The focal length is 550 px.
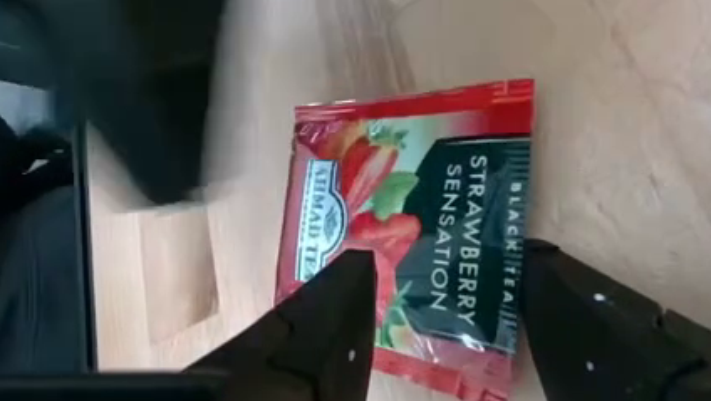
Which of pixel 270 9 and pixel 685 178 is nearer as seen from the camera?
pixel 685 178

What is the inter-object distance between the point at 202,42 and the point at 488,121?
0.063 metres

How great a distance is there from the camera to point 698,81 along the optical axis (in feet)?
0.269

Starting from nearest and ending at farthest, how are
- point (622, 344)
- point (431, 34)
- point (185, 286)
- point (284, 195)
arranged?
point (622, 344)
point (431, 34)
point (284, 195)
point (185, 286)

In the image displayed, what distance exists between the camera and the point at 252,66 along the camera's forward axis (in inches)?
6.38

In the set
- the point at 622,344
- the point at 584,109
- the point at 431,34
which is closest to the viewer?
the point at 622,344

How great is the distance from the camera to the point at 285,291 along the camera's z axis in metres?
0.137

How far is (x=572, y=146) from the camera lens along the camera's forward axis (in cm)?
9.6

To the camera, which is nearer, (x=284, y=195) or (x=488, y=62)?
(x=488, y=62)

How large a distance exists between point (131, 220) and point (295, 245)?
98 millimetres

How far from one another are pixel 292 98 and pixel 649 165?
0.093 metres

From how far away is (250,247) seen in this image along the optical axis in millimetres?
157

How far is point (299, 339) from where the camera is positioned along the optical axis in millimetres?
69

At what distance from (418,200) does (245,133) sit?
0.070m

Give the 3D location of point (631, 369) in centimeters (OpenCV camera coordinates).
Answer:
(3.4, 2.1, 6.6)

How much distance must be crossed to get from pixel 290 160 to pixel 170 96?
0.034m

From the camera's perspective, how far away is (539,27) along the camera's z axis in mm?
101

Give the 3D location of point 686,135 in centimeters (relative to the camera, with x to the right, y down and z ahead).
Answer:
(5.3, -1.0, 8.3)

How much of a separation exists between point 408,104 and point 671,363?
0.073 m

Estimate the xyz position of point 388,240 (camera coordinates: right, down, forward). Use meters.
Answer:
(0.007, 0.008, 0.117)

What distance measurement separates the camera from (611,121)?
0.299ft

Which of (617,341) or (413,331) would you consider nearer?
(617,341)

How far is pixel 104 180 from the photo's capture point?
0.224 meters
